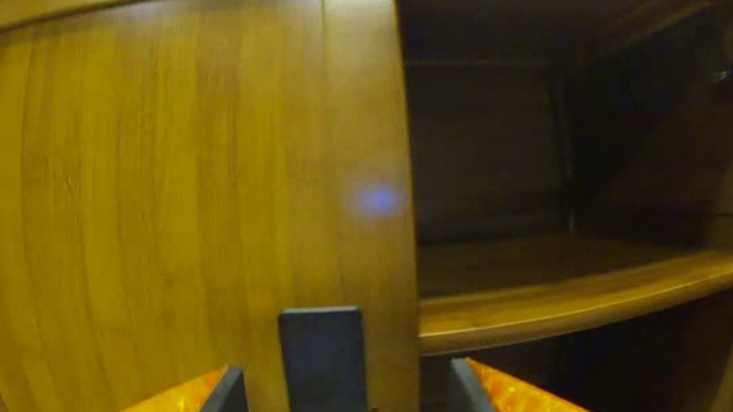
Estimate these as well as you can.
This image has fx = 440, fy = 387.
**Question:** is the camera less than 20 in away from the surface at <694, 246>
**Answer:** Yes.

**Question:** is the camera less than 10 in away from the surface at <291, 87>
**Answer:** Yes.

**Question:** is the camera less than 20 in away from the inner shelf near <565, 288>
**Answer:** Yes.

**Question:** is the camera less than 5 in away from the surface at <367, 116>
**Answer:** No.

